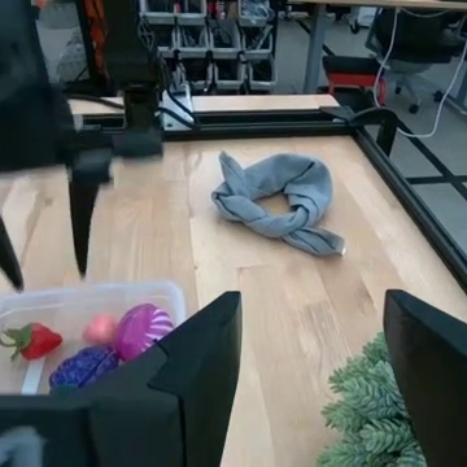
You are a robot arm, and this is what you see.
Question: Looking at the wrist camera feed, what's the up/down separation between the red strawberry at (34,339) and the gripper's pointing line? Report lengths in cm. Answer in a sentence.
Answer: In the gripper frame, the vertical correction needed to align with the red strawberry at (34,339) is 15.4 centimeters down.

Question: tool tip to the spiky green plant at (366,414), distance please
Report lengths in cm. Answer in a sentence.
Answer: The spiky green plant at (366,414) lies roughly 16.5 centimeters from the fingertips.

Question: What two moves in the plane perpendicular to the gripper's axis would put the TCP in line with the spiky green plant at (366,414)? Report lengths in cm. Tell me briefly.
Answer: The gripper should go 4.4 centimeters right and 12.7 centimeters down.

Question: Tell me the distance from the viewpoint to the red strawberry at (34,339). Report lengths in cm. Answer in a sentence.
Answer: From the viewpoint of this photo, the red strawberry at (34,339) is 36.1 centimeters away.

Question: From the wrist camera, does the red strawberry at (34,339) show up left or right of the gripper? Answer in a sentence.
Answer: With the gripper as reference, the red strawberry at (34,339) sits to the left.

